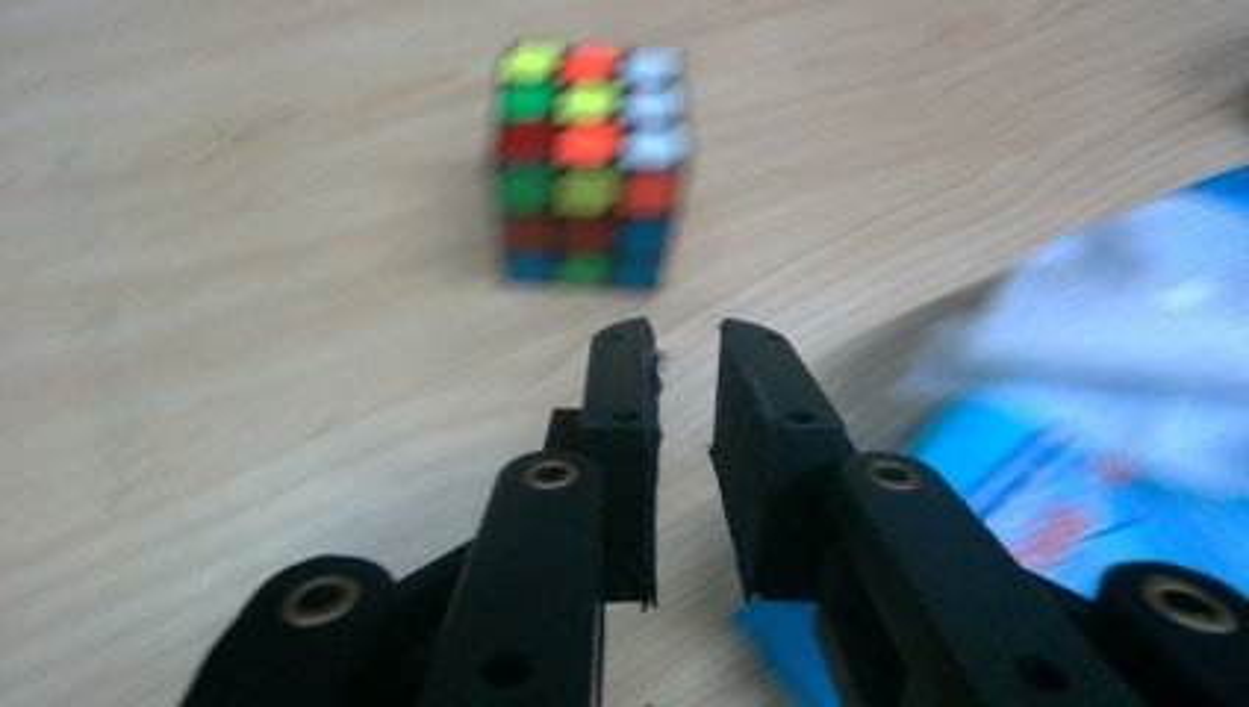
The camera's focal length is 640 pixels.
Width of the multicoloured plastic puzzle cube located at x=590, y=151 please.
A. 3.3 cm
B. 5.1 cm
B
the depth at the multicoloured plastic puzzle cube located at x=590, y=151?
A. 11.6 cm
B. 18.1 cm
B
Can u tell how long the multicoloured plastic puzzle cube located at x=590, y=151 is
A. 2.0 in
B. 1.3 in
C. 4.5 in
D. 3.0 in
D
